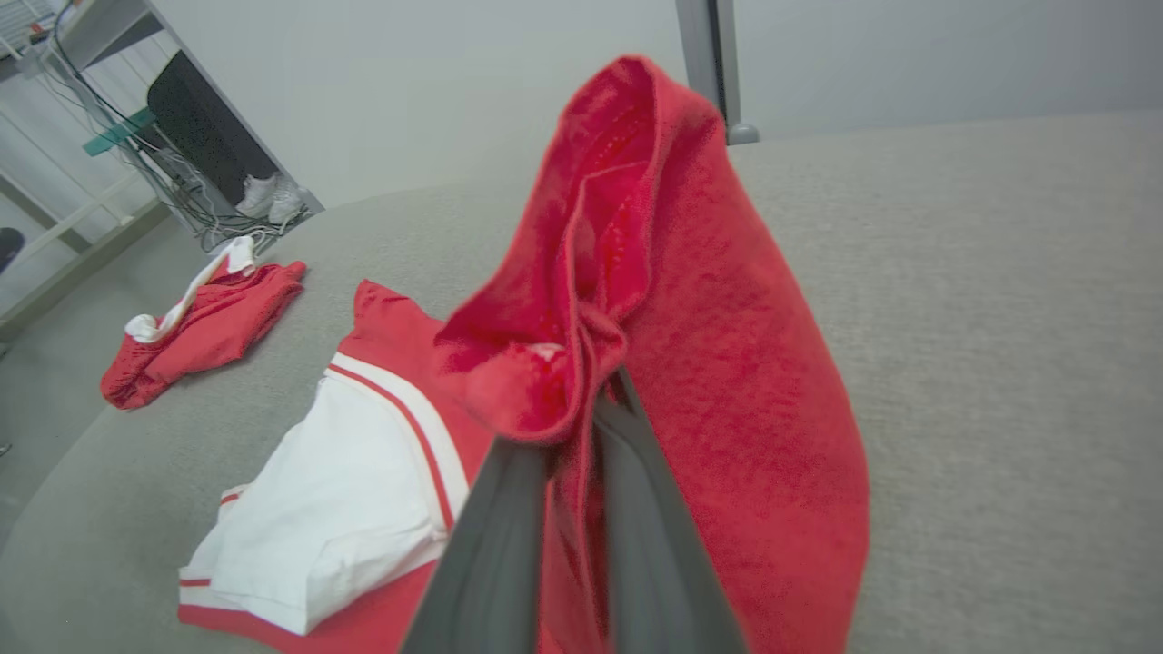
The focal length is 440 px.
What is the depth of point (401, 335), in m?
0.254
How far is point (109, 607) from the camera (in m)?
0.241
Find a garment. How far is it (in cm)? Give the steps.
Pixel: (228, 310)
Edge pixels: (107, 399), (279, 265)
Apparent size = √((279 − 107)² + (399 − 265)²) = 218 px
True size ≈ 18.0 cm
Depth = focal length × true size ÷ apparent size = 440 × 18.0 ÷ 218 = 36.3 cm
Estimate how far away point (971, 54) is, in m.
0.455
